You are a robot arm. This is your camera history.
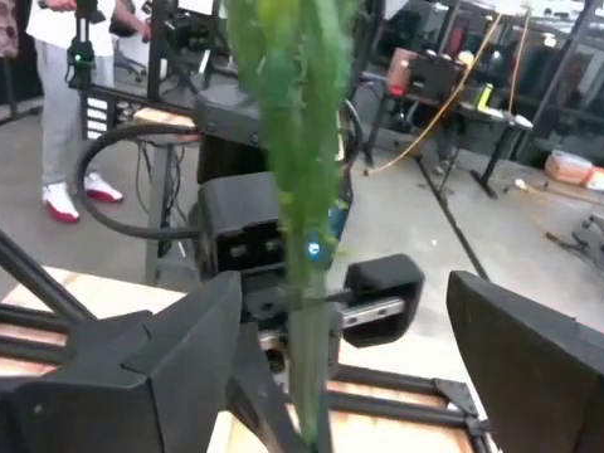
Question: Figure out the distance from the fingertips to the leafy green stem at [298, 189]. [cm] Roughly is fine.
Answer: 3

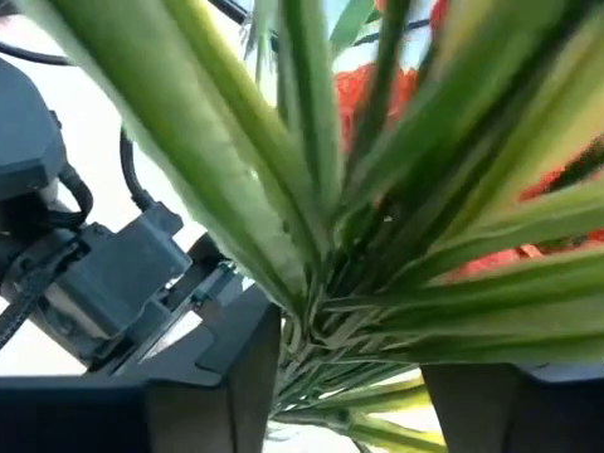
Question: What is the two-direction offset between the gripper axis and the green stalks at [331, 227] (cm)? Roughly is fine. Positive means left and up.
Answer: 1, 3

